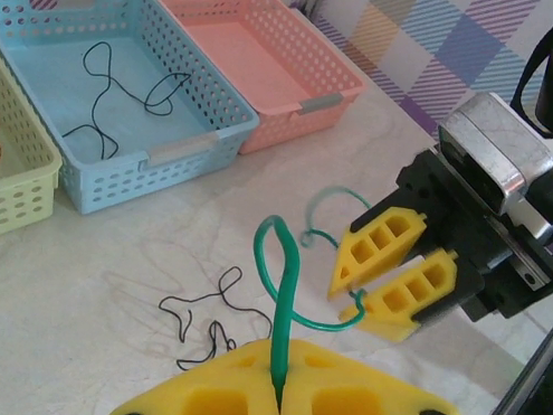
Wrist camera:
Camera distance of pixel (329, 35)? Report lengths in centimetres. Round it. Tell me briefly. The depth of pixel (329, 35) is 94 cm.
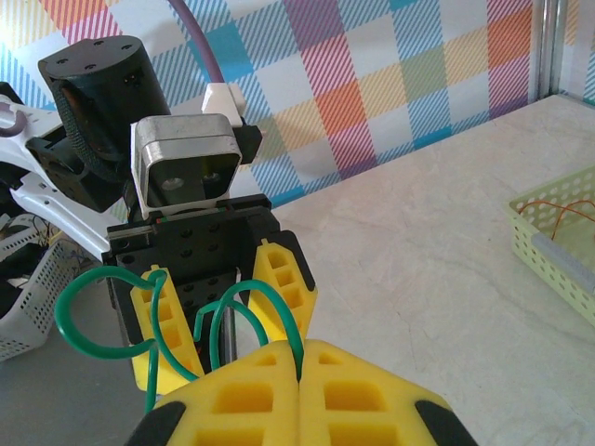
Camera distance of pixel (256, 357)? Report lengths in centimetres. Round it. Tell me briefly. The depth of pixel (256, 357) is 8 cm.
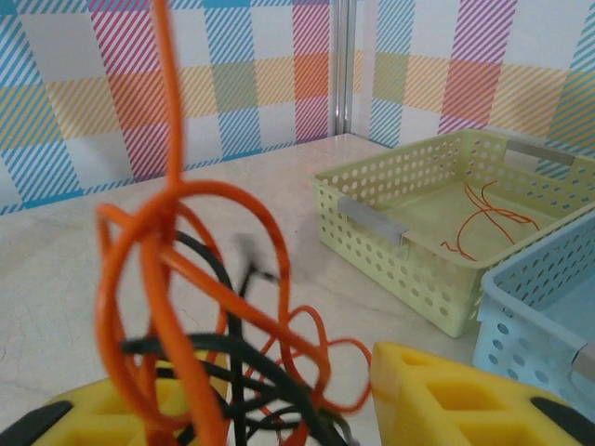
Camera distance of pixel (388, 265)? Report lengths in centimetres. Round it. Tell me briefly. The depth of pixel (388, 265) is 33 cm.
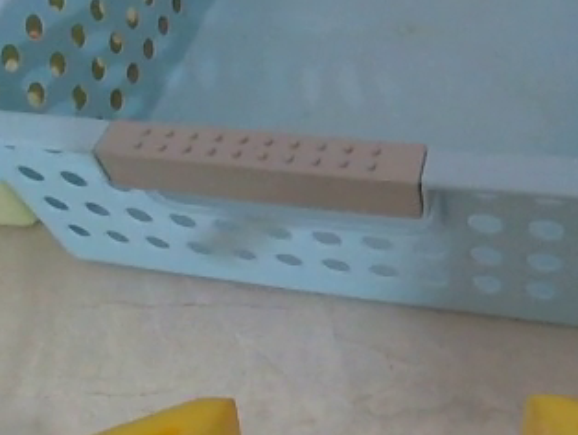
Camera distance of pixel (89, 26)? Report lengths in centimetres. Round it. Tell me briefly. The depth of pixel (89, 26) is 26 cm.
